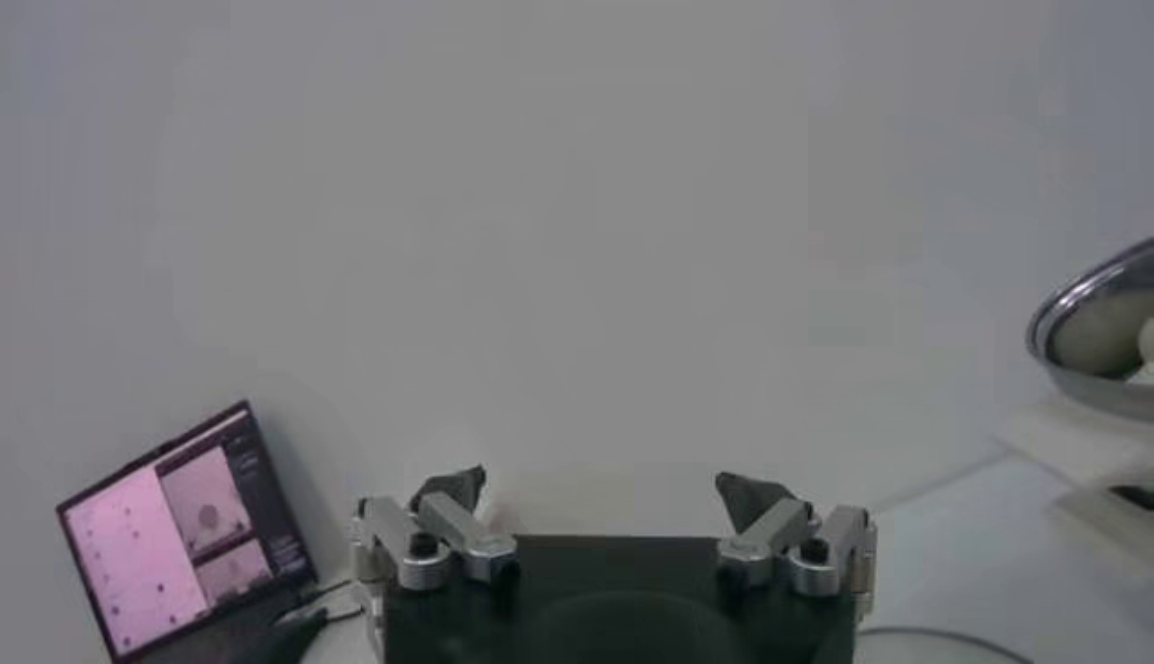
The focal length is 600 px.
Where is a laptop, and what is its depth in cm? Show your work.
Position in the image: (172, 533)
Endpoints: (144, 454), (219, 614)
Size in the image = sqrt((219 - 144)**2 + (614 - 454)**2) = 177 px
Real size ~ 24.0 cm
Depth = focal length * real size / size in the image = 600 * 24.0 / 177 = 81.4 cm
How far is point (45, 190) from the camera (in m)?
0.795
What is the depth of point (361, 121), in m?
0.705
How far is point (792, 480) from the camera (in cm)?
68.7
